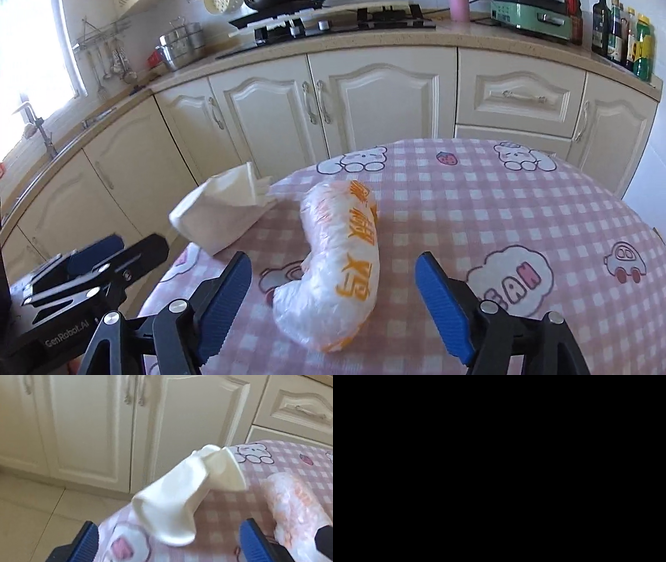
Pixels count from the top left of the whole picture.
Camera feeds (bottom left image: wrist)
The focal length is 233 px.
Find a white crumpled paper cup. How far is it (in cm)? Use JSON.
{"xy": [185, 497], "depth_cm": 15.3}
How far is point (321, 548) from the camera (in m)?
0.123
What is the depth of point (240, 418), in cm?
76.6
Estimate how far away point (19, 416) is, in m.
0.841
